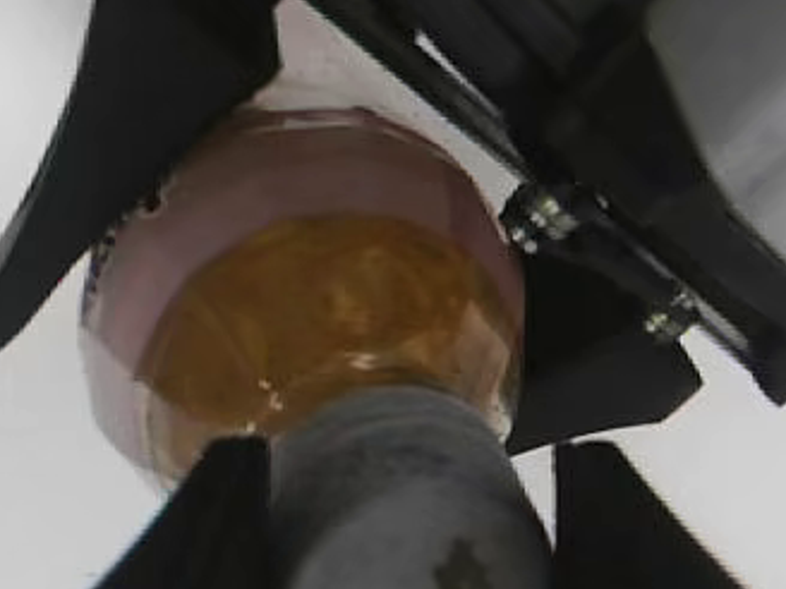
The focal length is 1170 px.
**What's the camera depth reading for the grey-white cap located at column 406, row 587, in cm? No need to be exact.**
11 cm

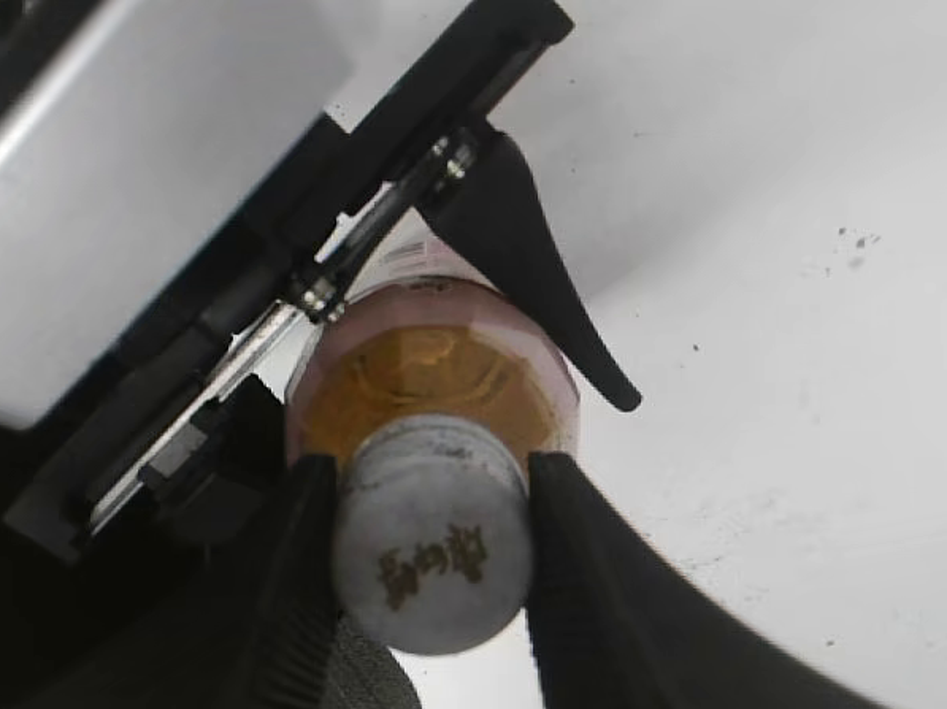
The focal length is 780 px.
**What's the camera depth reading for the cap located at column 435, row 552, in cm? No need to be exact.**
10 cm

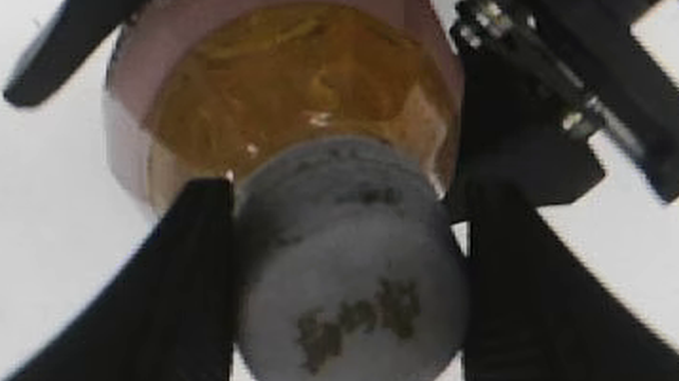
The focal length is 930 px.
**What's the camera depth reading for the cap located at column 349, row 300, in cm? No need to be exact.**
10 cm

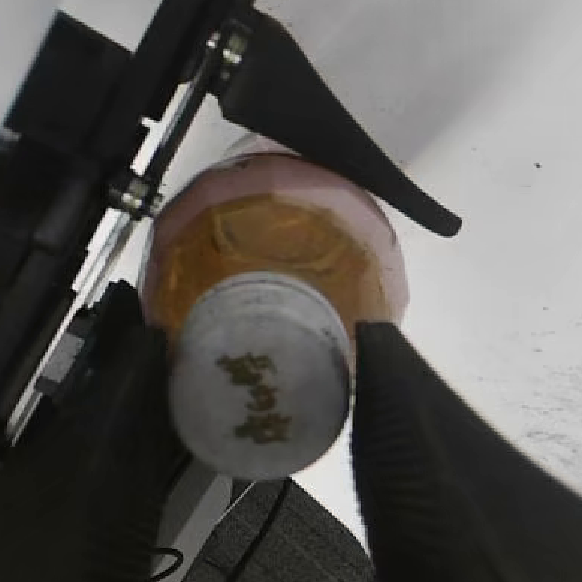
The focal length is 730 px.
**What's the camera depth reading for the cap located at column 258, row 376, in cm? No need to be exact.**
11 cm

